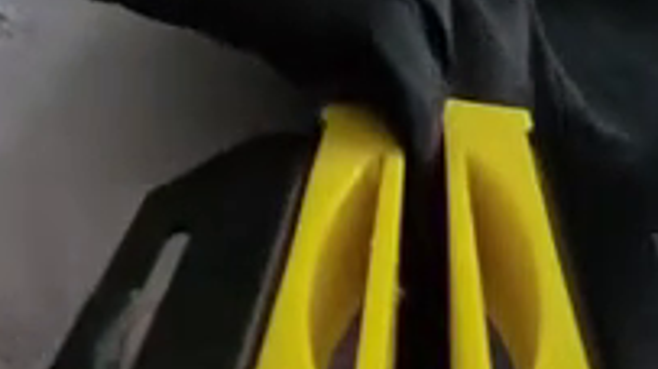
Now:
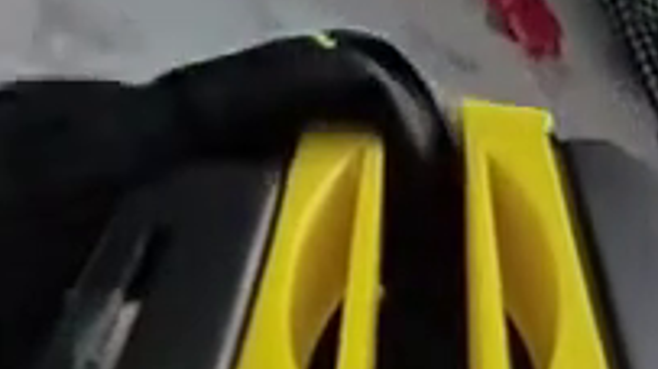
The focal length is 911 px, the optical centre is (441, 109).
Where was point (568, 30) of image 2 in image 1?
out of view
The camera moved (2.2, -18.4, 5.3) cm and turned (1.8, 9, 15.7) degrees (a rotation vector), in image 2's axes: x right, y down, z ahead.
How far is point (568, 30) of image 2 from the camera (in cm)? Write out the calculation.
Match in image 1: out of view, so can't triangulate
Depth ~ 76.3 cm
